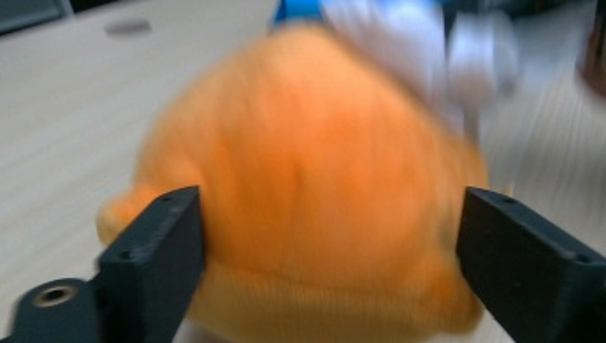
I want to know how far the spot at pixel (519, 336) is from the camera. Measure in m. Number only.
0.073
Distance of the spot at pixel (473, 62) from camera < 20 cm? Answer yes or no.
Yes.
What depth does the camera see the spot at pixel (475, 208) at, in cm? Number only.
8.7
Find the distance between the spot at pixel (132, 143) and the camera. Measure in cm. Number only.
25.5
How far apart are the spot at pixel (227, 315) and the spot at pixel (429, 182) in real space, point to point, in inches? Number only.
2.5
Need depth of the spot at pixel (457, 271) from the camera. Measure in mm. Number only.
91
